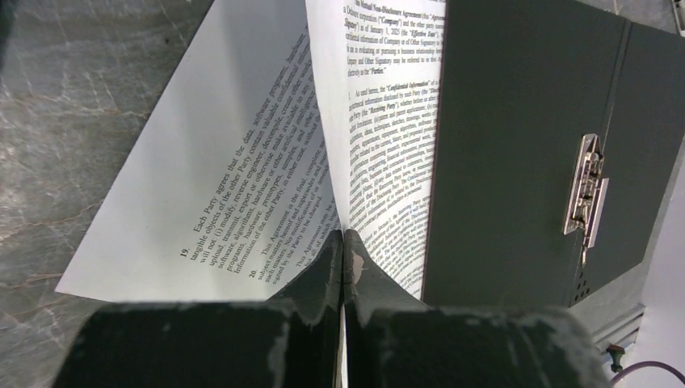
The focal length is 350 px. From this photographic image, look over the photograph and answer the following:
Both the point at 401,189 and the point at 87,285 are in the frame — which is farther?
the point at 401,189

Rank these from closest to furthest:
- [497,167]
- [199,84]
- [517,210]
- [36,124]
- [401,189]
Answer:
[36,124] < [199,84] < [401,189] < [497,167] < [517,210]

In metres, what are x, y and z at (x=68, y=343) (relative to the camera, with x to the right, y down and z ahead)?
(-0.106, 0.056, 0.131)

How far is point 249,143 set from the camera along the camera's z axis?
15.1cm

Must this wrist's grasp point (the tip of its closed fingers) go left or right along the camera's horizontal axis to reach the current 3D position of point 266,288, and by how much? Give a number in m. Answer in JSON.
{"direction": "left", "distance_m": 0.039}

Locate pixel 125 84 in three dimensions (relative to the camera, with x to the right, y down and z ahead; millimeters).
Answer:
(-79, -39, 122)

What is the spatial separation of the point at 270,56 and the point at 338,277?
10.0 centimetres

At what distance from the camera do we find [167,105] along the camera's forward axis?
0.130 meters

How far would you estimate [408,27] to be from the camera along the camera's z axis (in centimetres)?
17.7

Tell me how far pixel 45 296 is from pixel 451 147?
20.9 centimetres

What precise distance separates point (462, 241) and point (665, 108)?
380 mm

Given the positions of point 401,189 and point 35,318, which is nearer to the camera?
point 35,318

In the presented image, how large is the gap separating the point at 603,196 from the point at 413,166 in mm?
293

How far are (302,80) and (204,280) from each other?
0.325 feet

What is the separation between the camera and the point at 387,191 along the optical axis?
19.5 centimetres

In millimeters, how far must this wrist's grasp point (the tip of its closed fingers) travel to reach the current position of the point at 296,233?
35

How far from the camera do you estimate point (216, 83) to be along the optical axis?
0.138m

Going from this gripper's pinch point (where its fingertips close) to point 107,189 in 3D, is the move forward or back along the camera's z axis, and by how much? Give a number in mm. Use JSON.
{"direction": "back", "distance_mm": 23}

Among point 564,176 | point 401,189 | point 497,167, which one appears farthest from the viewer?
point 564,176

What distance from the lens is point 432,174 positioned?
8.52 inches

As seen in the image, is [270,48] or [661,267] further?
[661,267]

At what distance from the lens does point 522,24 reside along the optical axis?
234mm

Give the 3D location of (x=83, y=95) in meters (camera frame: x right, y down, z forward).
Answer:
(-0.089, -0.034, 0.116)

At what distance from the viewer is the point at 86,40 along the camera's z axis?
114 millimetres

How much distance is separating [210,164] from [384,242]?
10.5 centimetres

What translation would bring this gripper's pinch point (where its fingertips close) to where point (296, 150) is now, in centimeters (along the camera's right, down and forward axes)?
(-2.2, -3.9, 1.4)

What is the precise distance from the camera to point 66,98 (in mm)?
114
